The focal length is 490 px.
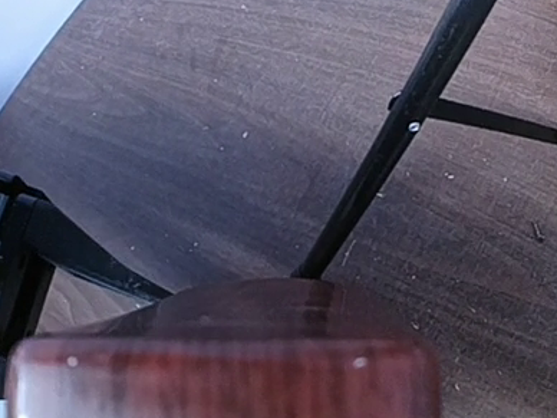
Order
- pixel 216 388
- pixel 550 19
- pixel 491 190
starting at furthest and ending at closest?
1. pixel 550 19
2. pixel 491 190
3. pixel 216 388

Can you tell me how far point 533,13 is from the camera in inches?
12.95

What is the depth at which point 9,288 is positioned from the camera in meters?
0.176

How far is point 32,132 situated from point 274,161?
309 mm

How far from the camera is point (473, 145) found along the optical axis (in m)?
0.308

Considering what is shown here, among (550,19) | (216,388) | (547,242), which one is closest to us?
(216,388)

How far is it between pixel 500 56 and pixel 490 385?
0.230 metres

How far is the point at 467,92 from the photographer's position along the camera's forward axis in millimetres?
325

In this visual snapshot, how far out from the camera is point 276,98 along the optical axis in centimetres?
38.2

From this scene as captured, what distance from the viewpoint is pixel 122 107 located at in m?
0.448

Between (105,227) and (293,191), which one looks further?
(105,227)

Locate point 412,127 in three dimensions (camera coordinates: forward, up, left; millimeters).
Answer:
(178, 31, -51)

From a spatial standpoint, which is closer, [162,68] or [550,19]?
[550,19]

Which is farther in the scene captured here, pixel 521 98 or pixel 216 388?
pixel 521 98

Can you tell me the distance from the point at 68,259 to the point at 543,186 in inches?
10.78

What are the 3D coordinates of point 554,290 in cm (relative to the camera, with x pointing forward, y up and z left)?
(25.3, -4.7, -16.3)

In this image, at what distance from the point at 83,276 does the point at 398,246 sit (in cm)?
19.0

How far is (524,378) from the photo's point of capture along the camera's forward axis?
24.1cm

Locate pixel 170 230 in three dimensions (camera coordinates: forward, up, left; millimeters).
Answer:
(368, -16, 83)

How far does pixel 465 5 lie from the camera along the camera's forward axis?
0.445 ft

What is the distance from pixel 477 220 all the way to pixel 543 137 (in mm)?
69

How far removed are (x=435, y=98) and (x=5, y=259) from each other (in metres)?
0.178

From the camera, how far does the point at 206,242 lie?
0.352m
